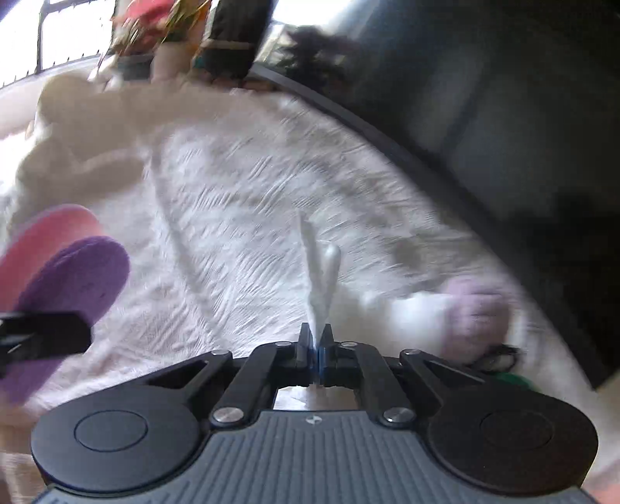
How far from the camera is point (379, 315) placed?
19.3 centimetres

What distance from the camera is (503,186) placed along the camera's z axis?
0.663 feet

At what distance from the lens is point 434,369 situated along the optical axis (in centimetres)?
7.9

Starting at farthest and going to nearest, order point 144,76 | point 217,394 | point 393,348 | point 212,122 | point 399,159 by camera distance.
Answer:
point 144,76
point 212,122
point 399,159
point 393,348
point 217,394

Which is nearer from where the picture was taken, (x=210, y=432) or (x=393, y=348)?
(x=210, y=432)

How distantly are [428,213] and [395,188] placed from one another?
0.047 metres

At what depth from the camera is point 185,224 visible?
0.252m

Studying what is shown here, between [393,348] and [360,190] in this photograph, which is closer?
[393,348]

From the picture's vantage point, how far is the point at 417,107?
254 mm

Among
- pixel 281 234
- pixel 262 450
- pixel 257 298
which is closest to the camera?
pixel 262 450

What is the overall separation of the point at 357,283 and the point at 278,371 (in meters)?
0.135

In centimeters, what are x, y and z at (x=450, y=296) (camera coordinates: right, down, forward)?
(8.7, 2.2, 17.5)

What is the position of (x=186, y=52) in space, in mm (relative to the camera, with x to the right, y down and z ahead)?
(-373, -596, 604)

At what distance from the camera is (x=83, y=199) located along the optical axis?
0.252 m

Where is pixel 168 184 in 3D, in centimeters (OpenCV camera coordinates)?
(-16.5, -8.6, 28.4)

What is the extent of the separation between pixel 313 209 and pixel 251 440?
0.225m

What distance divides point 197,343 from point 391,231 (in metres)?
0.190

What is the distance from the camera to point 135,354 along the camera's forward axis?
0.565 ft

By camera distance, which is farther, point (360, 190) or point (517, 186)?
point (360, 190)

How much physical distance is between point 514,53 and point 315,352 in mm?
270

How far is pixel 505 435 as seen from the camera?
4.3 cm

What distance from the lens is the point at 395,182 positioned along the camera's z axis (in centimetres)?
31.1

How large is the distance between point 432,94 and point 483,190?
0.354 feet
